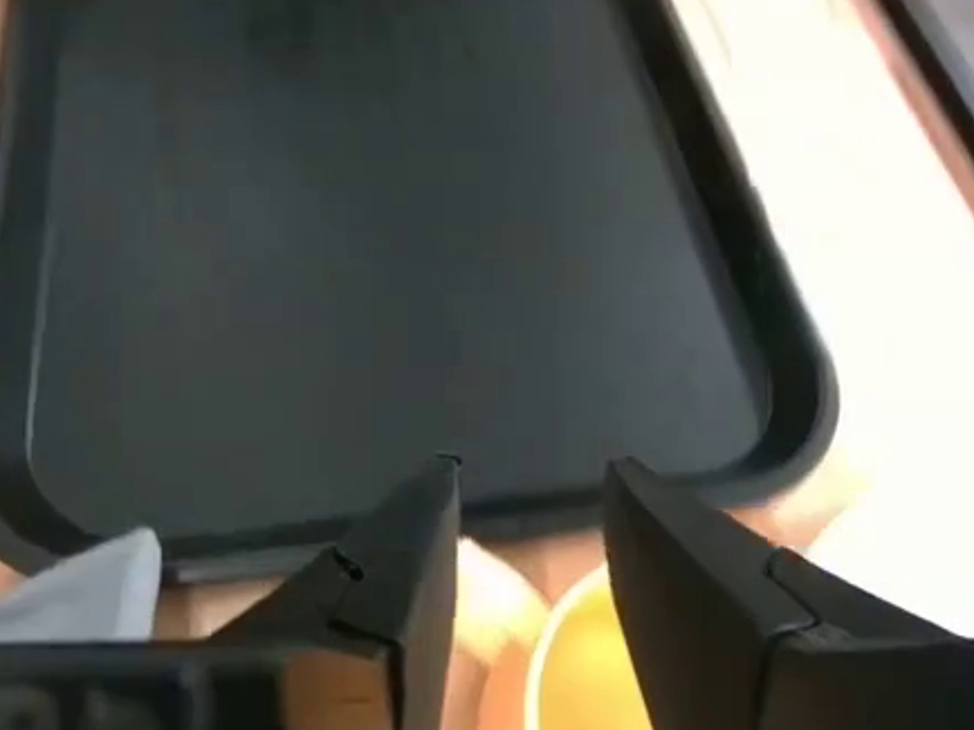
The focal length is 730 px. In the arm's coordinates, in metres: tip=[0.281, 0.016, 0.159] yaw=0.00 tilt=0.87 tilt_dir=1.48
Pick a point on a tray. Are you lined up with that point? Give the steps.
Tray: pixel (391, 241)
Where the gripper would land if lowered straight down: (455, 655)
Gap right in the picture ≈ -0.034 m
Gap up in the picture ≈ 0.180 m
Picture right, in the arm's axes = (cos(yaw), sin(yaw)) = (cos(0.00), sin(0.00)) = (1.000, 0.000)
Picture up, in the arm's axes = (-sin(yaw), cos(yaw)) = (0.000, 1.000)
Move = gap right × picture right + gap up × picture up = -0.034 × (1.000, 0.000) + 0.180 × (0.000, 1.000) = (-0.034, 0.180) m
New position = tip + move = (0.281, 0.016) + (-0.034, 0.180) = (0.247, 0.196) m
Length of the move = √((-0.034)² + 0.180²) = 0.183 m
Lined up (within 0.02 m)? 0.183 ≥ 0.02, so no
